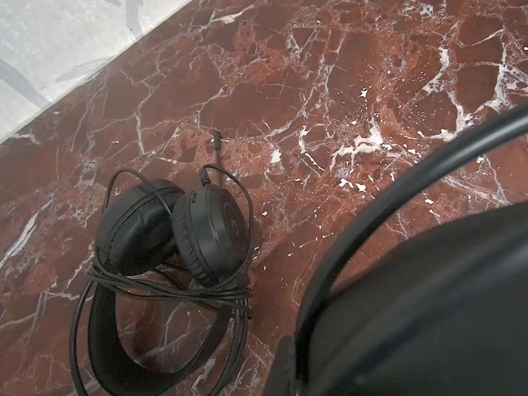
Q1. Is the big round earcup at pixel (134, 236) too wide for the jaws at an opening of 5.7 inches?
A. Yes
B. No
A1. B. No

Q2. What is the camera-frame offset (left/right, up/down, forward/back) of the big round earcup at pixel (134, 236) relative to the headphones at pixel (160, 223)?
A2. Left: 0.7 inches, down: 0.4 inches and back: 0.7 inches.

